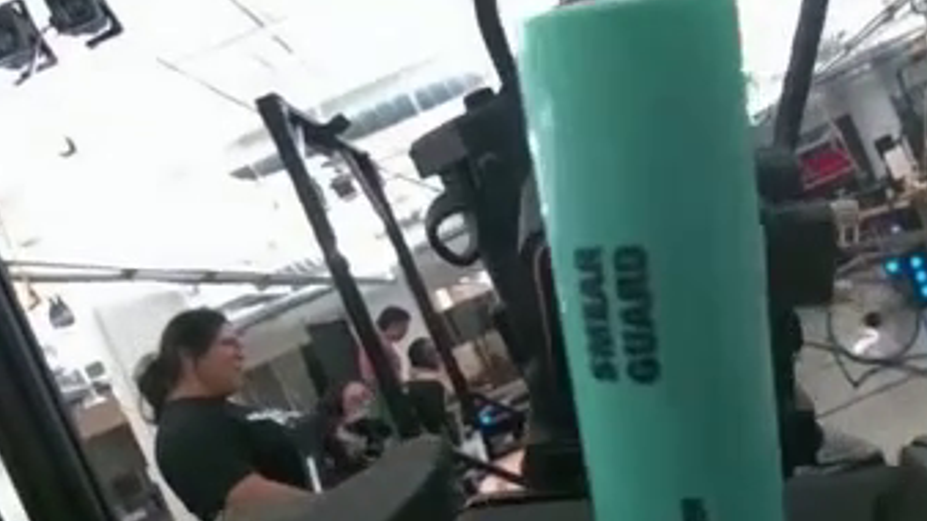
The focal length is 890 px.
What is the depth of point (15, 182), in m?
3.942
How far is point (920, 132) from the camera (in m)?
5.358
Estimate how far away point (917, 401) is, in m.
4.303
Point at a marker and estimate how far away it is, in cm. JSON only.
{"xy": [654, 401], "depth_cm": 8.6}
